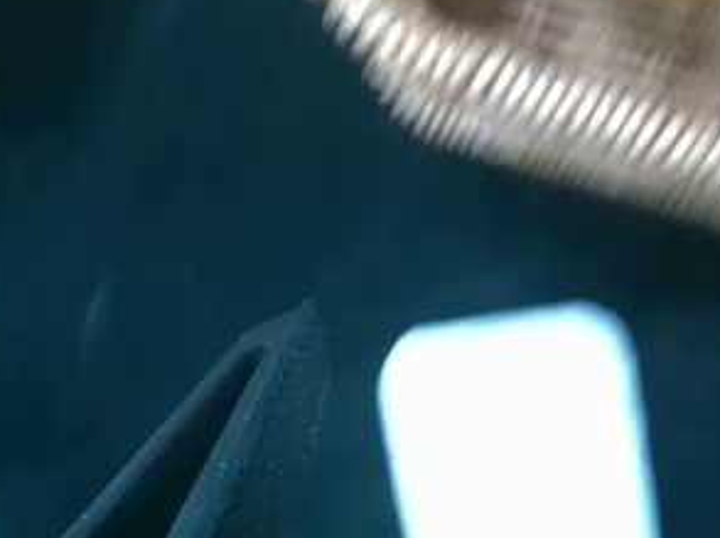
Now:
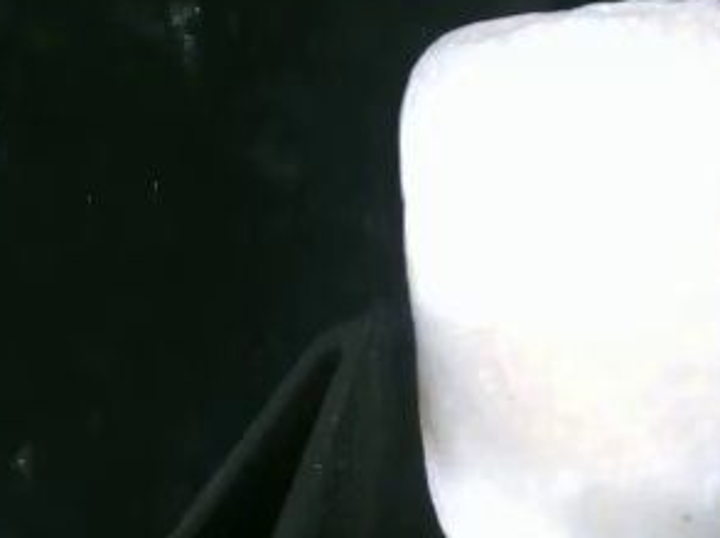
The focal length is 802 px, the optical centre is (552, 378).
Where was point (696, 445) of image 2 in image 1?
out of view
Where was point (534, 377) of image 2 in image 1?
out of view
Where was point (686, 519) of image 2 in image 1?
out of view
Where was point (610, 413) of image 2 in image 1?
out of view
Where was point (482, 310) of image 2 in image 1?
out of view
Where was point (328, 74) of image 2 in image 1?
out of view
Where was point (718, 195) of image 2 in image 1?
out of view
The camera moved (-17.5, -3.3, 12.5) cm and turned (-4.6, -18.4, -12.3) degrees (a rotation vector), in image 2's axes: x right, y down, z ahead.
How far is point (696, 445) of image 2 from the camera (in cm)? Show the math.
Same point in image 1: out of view, so can't triangulate
Depth ≈ 10.2 cm
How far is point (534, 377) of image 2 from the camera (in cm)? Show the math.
Same point in image 1: out of view, so can't triangulate
Depth ≈ 10.4 cm
